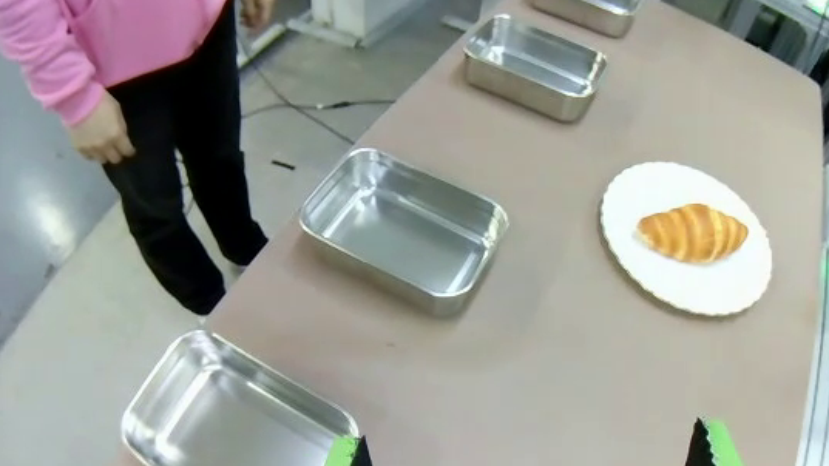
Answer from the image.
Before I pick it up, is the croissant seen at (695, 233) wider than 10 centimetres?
No.
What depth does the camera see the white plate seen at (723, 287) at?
~604 millimetres.
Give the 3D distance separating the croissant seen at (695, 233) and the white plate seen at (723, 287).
~71 millimetres.
